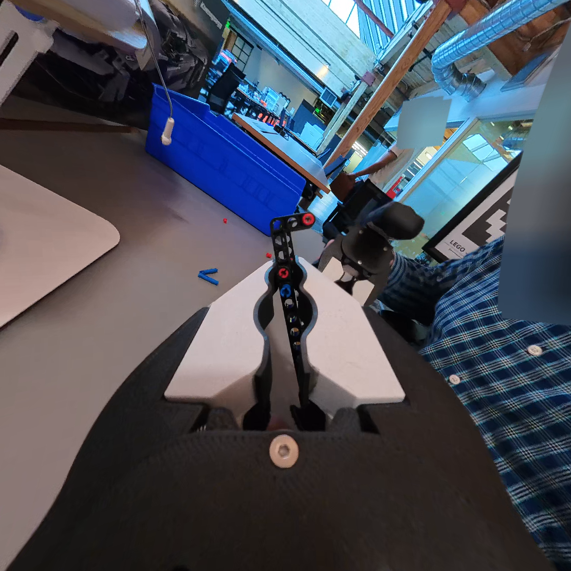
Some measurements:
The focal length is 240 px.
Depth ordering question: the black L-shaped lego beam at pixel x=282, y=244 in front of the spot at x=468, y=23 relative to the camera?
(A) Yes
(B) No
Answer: (A) Yes
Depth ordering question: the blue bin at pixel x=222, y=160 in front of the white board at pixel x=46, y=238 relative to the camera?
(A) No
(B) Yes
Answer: (A) No
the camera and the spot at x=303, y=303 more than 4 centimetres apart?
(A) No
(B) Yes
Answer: (B) Yes
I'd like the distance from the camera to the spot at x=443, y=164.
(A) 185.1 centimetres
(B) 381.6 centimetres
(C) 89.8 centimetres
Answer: (B) 381.6 centimetres
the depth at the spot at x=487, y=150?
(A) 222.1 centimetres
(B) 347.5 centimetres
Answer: (B) 347.5 centimetres
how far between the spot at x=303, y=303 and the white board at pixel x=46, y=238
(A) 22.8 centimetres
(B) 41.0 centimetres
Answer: (A) 22.8 centimetres
